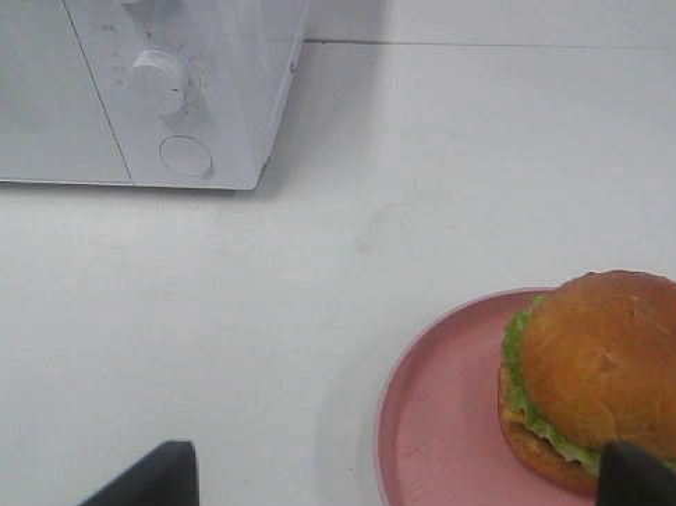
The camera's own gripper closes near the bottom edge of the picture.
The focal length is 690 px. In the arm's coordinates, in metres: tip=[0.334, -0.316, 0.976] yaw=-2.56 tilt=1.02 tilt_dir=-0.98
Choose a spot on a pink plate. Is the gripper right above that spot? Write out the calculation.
Pink plate: at (456, 476)
Spot straight below the gripper: below the picture
Error right in the picture ≈ 0.036 m
Error up in the picture ≈ 0.109 m
Picture right, in the arm's axes = (cos(yaw), sin(yaw)) = (cos(-2.56), sin(-2.56)) = (-0.836, -0.549)
Picture up, in the arm's axes = (-sin(yaw), cos(yaw)) = (0.549, -0.836)
Move = error right · picture right + error up · picture up = 0.036 · (-0.836, -0.549) + 0.109 · (0.549, -0.836) = (0.030, -0.111) m
New position = tip + move = (0.334, -0.316) + (0.030, -0.111) = (0.364, -0.427) m
Length of the move = √(0.030² + (-0.111)²) = 0.115 m
Lined up (within 0.02 m)? 0.115 ≥ 0.02, so no
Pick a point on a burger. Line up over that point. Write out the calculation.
Burger: at (623, 365)
Spot straight below the gripper: below the picture
Error right in the picture ≈ 0.106 m
Error up in the picture ≈ 0.123 m
Picture right, in the arm's axes = (cos(yaw), sin(yaw)) = (cos(-2.56), sin(-2.56)) = (-0.836, -0.549)
Picture up, in the arm's axes = (-sin(yaw), cos(yaw)) = (0.549, -0.836)
Move = error right · picture right + error up · picture up = 0.106 · (-0.836, -0.549) + 0.123 · (0.549, -0.836) = (-0.021, -0.161) m
New position = tip + move = (0.334, -0.316) + (-0.021, -0.161) = (0.313, -0.477) m
Length of the move = √((-0.021)² + (-0.161)²) = 0.162 m
Lined up to begin with (within 0.02 m)? 0.162 ≥ 0.02, so no
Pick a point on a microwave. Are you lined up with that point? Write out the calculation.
Microwave: at (165, 84)
Spot straight below the gripper: below the picture
Error right in the picture ≈ -0.141 m
Error up in the picture ≈ 0.328 m
Picture right, in the arm's axes = (cos(yaw), sin(yaw)) = (cos(-2.56), sin(-2.56)) = (-0.836, -0.549)
Picture up, in the arm's axes = (-sin(yaw), cos(yaw)) = (0.549, -0.836)
Move = error right · picture right + error up · picture up = -0.141 · (-0.836, -0.549) + 0.328 · (0.549, -0.836) = (0.298, -0.197) m
New position = tip + move = (0.334, -0.316) + (0.298, -0.197) = (0.632, -0.513) m
Length of the move = √(0.298² + (-0.197)²) = 0.357 m
Lined up (within 0.02 m)? 0.357 ≥ 0.02, so no
